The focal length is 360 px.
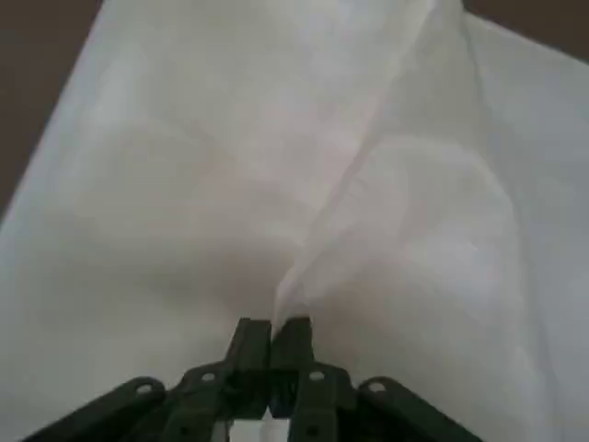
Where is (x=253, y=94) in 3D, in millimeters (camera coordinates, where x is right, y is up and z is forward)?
(-24, 71, 194)

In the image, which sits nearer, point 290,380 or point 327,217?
point 290,380

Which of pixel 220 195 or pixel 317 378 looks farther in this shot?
pixel 220 195

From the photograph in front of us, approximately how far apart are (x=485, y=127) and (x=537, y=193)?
0.045 m

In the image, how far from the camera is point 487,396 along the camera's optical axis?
187mm

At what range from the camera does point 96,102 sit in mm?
197

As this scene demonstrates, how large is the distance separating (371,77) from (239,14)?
81 mm

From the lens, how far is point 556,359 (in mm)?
189

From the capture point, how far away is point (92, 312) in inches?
7.68

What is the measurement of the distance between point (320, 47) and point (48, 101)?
15.5cm

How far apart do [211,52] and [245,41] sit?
0.020 meters

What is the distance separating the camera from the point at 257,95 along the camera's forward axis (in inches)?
7.65

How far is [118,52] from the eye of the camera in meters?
0.197

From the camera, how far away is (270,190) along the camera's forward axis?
19.3 cm

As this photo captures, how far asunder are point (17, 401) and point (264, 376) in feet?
0.574

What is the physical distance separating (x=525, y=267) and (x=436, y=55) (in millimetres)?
125

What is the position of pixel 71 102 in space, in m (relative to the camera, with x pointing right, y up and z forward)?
(-0.126, 0.068, 0.197)

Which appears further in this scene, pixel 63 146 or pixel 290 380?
pixel 63 146

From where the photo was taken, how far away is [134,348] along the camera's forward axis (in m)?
0.194

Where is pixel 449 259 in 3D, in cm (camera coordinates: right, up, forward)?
(8.2, -1.8, 19.0)

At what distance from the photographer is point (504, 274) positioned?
0.190m
